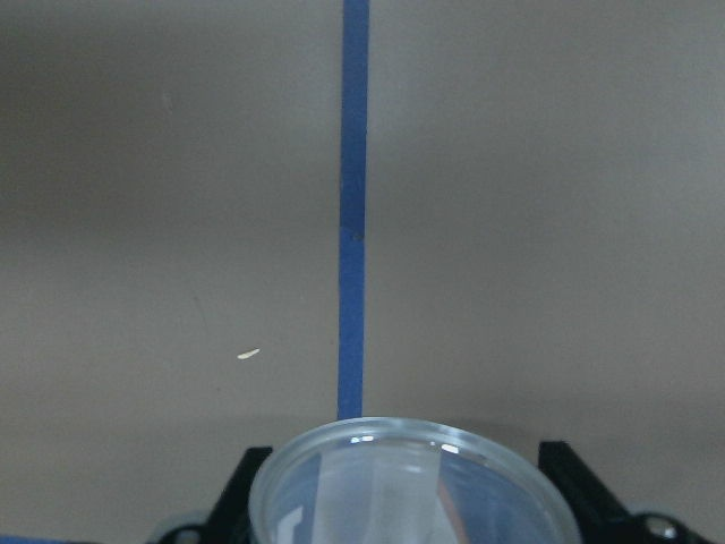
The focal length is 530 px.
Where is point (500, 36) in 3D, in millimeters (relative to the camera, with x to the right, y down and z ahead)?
(50, -87, 195)

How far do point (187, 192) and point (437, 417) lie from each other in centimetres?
13.4

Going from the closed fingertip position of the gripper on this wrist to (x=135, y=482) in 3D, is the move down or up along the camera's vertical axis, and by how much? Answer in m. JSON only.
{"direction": "down", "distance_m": 0.031}

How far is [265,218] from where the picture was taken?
208 millimetres

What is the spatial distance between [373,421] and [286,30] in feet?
0.487

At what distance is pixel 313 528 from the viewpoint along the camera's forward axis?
16.0 centimetres

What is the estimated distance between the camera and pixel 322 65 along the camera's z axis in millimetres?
201

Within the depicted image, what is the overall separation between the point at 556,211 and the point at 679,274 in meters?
0.052

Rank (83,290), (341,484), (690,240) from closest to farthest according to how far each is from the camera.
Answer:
(341,484), (690,240), (83,290)

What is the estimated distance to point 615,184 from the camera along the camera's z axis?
0.645 ft

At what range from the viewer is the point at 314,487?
160 millimetres

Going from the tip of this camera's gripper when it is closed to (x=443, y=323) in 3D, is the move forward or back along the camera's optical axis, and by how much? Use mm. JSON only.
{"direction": "forward", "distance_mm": 47}

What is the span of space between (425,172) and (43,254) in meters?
0.159

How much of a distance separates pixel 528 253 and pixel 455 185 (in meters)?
0.038

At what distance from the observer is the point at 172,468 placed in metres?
0.221

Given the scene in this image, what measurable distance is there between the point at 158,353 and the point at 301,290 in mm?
66

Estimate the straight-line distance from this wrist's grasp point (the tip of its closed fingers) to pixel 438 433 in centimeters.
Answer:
2.0

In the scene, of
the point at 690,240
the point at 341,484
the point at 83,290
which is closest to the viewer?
the point at 341,484

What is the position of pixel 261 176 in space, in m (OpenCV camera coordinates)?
(-0.041, -0.038, 0.207)

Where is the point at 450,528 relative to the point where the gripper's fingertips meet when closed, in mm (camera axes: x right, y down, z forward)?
(15, 22, 3)

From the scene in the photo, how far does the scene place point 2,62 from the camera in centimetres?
21.1

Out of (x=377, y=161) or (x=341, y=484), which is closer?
(x=341, y=484)

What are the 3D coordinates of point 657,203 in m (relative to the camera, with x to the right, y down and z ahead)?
(0.109, -0.026, 0.196)

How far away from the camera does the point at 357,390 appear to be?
21.2 centimetres

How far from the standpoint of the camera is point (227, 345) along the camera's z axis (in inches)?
8.43

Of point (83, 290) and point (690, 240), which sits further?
point (83, 290)
